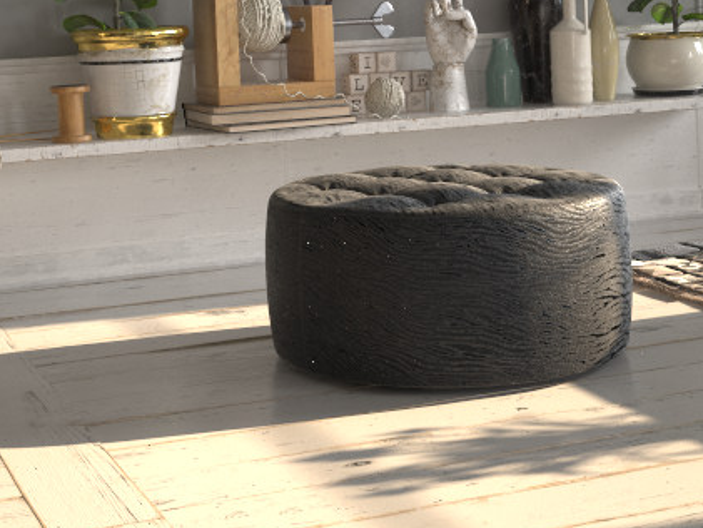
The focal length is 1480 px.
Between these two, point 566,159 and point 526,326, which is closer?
point 526,326

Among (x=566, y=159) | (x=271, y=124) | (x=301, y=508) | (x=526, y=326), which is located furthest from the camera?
(x=566, y=159)

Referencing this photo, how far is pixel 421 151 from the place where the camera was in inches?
169

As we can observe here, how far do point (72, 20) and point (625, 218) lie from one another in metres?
1.58

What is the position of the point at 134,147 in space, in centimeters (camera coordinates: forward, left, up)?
(365, 54, 29)

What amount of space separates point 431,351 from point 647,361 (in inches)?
19.1

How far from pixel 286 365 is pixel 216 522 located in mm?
873

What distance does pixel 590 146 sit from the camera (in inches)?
178

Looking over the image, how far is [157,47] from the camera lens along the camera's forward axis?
362 centimetres

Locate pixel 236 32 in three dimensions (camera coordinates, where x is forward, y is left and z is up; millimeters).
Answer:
(3754, 296, 591)

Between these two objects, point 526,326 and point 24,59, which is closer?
point 526,326

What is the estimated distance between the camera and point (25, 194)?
3.87m

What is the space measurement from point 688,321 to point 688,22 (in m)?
1.59

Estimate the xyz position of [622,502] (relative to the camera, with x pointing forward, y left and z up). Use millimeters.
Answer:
(2195, -381, -330)

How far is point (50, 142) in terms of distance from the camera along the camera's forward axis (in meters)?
3.64

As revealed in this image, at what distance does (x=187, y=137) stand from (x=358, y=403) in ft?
3.95

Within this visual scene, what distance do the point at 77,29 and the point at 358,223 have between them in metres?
1.45

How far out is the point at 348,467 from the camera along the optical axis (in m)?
2.38

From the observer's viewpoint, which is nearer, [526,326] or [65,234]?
[526,326]

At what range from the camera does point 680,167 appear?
4.66m

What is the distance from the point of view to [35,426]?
2629mm

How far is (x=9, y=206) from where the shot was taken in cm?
386

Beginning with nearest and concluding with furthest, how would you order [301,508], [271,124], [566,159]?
[301,508], [271,124], [566,159]
